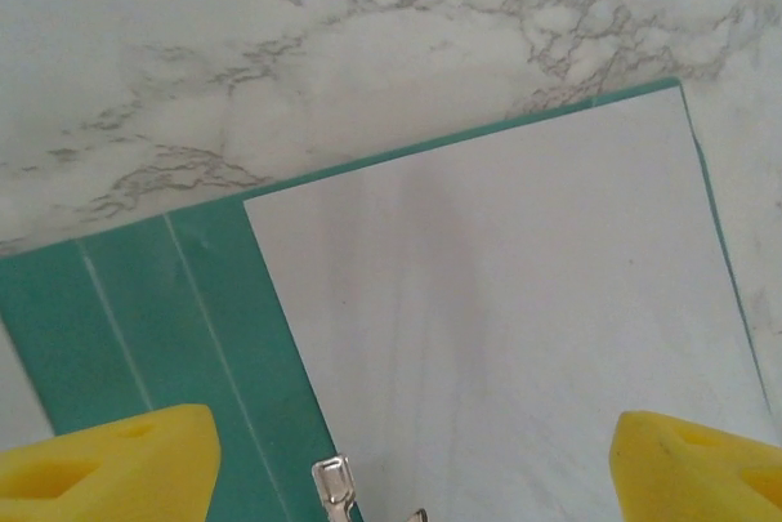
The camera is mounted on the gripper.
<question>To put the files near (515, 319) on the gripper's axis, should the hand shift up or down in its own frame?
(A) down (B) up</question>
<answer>A</answer>
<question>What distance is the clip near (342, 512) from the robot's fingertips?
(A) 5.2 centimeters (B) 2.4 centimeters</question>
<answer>A</answer>
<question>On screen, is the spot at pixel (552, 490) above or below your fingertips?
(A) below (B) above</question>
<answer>A</answer>
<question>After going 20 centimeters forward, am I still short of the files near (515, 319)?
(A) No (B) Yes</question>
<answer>A</answer>
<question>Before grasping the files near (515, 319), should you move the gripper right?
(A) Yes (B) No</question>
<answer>A</answer>
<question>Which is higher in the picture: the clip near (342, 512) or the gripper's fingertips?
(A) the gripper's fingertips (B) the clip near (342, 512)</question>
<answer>A</answer>
